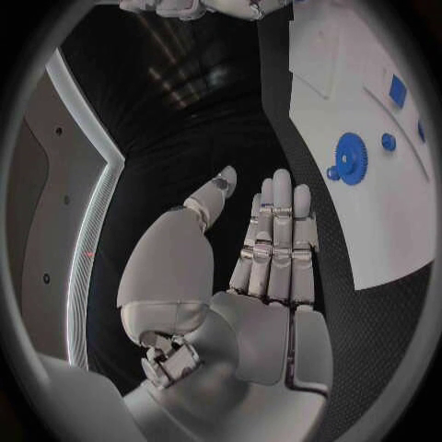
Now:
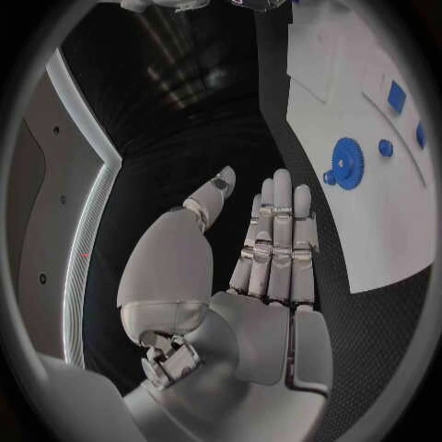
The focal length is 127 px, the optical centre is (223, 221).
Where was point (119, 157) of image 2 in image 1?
[122, 157]
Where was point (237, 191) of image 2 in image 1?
[237, 191]
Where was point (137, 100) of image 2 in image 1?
[139, 100]
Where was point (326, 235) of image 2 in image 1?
[330, 231]
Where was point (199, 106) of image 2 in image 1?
[201, 105]
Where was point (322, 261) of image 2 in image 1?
[326, 258]
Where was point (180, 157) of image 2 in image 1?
[182, 156]
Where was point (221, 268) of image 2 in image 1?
[222, 268]
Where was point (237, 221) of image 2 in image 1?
[240, 219]
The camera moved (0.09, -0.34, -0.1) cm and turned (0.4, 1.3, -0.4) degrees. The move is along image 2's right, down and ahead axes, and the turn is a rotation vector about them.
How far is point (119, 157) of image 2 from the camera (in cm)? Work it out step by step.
Match in image 1: (122, 157)
Lens distortion: too large to triangulate
Estimated depth ≈ 125.7 cm
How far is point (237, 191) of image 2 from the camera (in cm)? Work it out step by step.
Match in image 1: (237, 191)
Lens distortion: too large to triangulate
Estimated depth ≈ 82.1 cm
